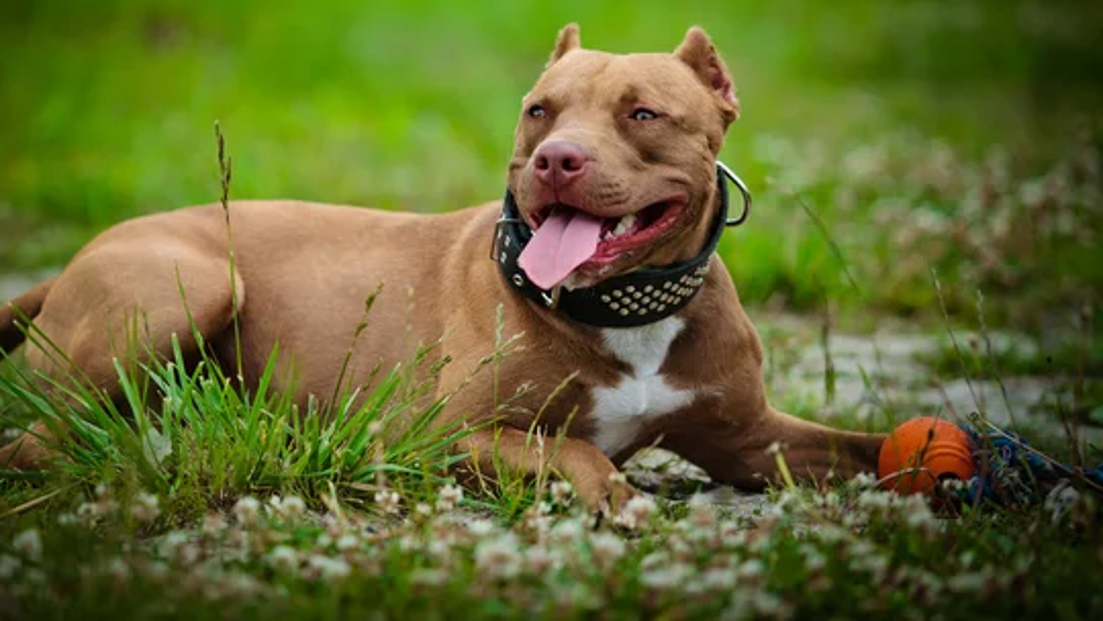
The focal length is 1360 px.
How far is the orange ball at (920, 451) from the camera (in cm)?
385.2
